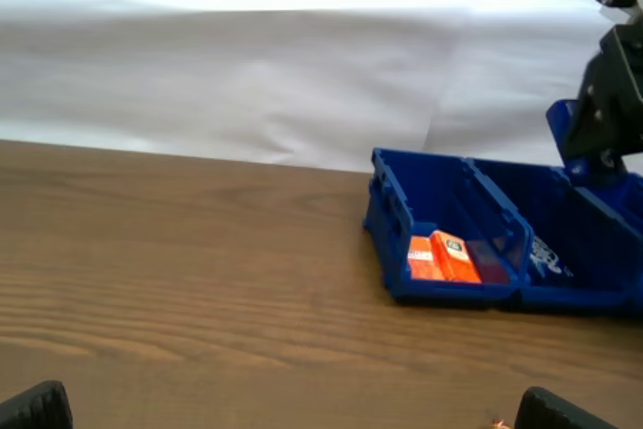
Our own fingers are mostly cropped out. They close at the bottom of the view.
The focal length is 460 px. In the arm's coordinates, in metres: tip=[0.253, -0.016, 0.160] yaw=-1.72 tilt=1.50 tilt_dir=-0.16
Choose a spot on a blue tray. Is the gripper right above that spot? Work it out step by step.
Blue tray: pixel (636, 250)
Spot straight below the gripper: below the image
Gap right in the image ≈ 0.283 m
Gap up in the image ≈ 0.272 m
Image right, in the arm's axes = (cos(yaw), sin(yaw)) = (cos(-1.72), sin(-1.72)) = (-0.149, -0.989)
Image up, in the arm's axes = (-sin(yaw), cos(yaw)) = (0.989, -0.149)
Move = gap right × image right + gap up × image up = 0.283 × (-0.149, -0.989) + 0.272 × (0.989, -0.149) = (0.227, -0.320) m
New position = tip + move = (0.253, -0.016) + (0.227, -0.320) = (0.480, -0.336) m
Distance to move = √(0.227² + (-0.320)²) = 0.392 m
Lined up (within 0.02 m)? 0.392 ≥ 0.02, so no
